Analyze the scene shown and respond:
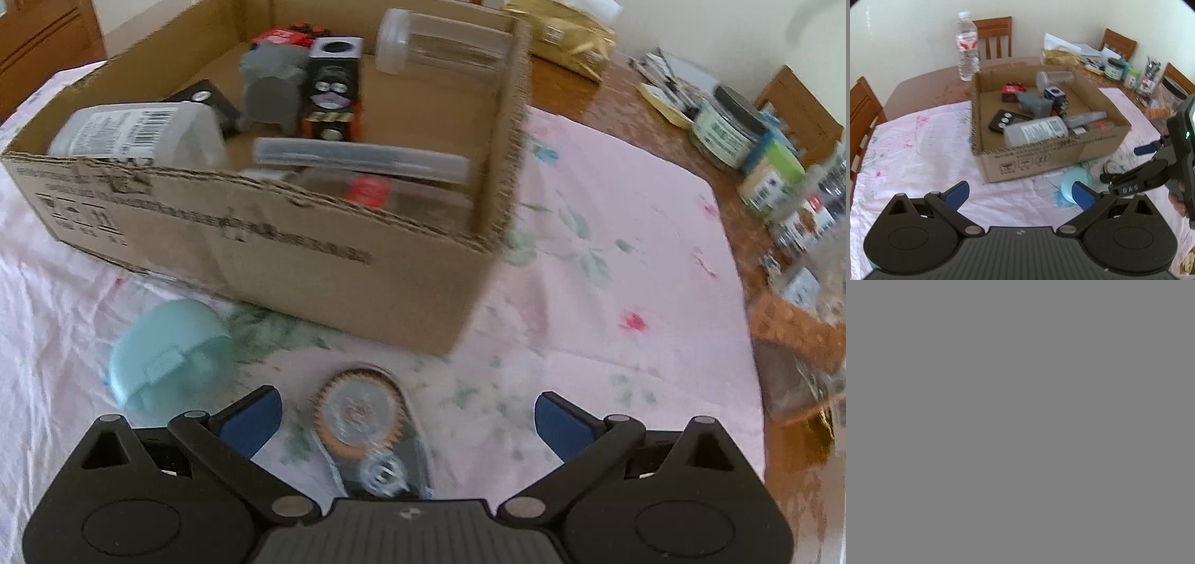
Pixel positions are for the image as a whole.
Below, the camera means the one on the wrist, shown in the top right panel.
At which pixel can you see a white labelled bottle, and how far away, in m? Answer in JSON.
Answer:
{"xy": [1037, 131], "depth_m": 0.206}

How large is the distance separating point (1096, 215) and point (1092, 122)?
21.9 centimetres

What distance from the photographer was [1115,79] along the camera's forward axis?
1.606 feet

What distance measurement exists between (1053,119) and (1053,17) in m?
1.280

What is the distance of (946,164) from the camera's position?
254 millimetres

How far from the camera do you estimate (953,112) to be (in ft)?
1.123

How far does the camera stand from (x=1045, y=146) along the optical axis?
0.640ft

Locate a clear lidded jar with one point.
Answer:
(1053, 79)

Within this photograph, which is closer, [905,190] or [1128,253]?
[1128,253]

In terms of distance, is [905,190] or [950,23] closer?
[905,190]

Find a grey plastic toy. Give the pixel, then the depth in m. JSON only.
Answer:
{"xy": [1034, 104], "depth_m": 0.282}

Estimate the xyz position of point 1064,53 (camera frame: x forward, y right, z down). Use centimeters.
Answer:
(48.3, 15.2, -31.9)

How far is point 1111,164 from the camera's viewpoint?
0.252 meters

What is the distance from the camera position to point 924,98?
0.399 meters

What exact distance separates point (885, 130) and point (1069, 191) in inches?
17.35

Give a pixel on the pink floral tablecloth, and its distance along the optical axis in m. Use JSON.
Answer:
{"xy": [915, 155], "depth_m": 0.262}

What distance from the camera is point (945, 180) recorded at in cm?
23.5

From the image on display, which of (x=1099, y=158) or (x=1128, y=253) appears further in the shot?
(x=1099, y=158)

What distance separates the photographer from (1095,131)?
20.3cm

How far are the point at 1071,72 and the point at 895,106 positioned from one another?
52.6 cm

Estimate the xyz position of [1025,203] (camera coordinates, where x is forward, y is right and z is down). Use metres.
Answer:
(0.219, 0.007, 0.084)
